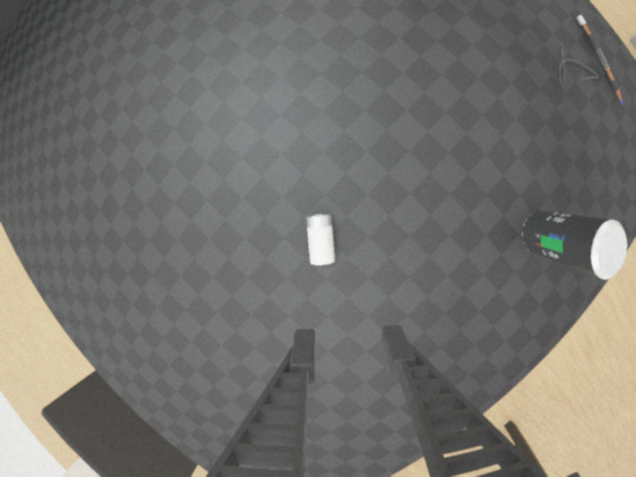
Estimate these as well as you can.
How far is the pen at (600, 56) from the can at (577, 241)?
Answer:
about 32.8 centimeters
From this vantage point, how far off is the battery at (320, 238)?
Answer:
about 31.2 centimeters
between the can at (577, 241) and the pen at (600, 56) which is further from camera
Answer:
the pen
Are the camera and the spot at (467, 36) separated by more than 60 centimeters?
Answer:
no
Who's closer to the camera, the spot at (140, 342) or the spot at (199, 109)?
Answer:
the spot at (199, 109)
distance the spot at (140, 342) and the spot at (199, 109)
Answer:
about 34.0 centimeters
